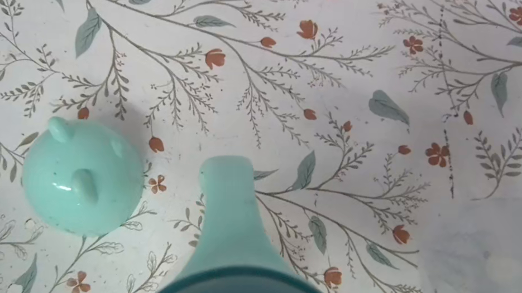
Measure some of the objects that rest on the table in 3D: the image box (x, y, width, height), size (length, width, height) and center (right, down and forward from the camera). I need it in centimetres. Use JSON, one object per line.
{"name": "mint green lid", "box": [22, 117, 121, 119], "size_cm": [6.0, 5.7, 5.2], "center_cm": [-10.4, 2.0, 22.3]}

